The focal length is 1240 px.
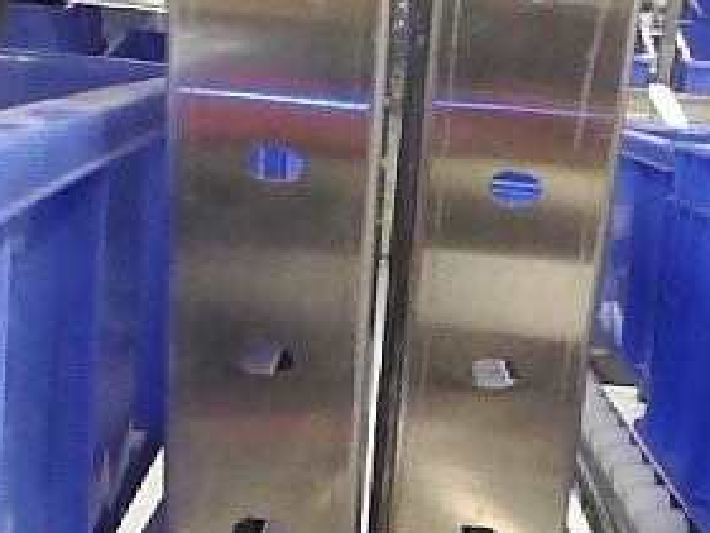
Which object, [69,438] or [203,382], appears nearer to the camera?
[203,382]

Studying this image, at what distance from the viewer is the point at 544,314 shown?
310mm

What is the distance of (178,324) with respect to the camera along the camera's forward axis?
304 mm

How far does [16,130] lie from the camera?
0.242m

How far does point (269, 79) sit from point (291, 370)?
0.231 feet

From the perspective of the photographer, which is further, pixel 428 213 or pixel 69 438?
pixel 69 438

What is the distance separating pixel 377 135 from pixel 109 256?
0.359 ft

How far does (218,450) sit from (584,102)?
0.124m

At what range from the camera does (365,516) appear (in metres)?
0.328

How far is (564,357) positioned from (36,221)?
0.130 m

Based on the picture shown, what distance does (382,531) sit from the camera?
0.331 m

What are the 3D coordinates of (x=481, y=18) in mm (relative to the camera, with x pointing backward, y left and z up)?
(-287, -29, 56)

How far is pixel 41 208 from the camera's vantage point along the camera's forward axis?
0.952 feet

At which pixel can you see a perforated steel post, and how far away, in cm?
[312, 238], 29.6 cm

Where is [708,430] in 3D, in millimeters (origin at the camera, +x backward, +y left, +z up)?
(-537, -157, -73)

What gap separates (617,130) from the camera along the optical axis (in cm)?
29.6

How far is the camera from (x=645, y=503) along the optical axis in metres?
0.569
